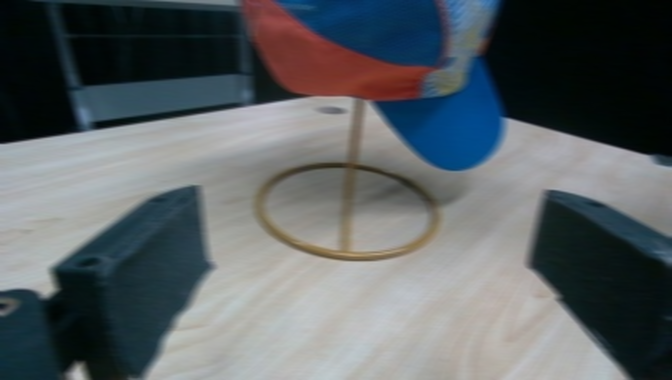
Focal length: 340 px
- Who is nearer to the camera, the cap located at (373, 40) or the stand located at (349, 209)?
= cap
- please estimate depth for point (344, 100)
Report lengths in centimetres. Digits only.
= 63.2
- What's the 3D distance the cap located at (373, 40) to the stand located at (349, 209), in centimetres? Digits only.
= 14.3
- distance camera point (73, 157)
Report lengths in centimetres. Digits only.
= 35.1
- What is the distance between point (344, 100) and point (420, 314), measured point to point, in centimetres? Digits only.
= 49.4
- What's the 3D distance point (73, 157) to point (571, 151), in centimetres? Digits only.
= 61.9
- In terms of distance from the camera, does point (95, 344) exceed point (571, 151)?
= no
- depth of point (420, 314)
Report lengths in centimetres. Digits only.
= 20.1
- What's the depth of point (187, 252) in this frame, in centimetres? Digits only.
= 8.2
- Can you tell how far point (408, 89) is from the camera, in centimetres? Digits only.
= 22.3
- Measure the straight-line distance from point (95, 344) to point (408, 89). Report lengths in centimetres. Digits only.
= 20.9
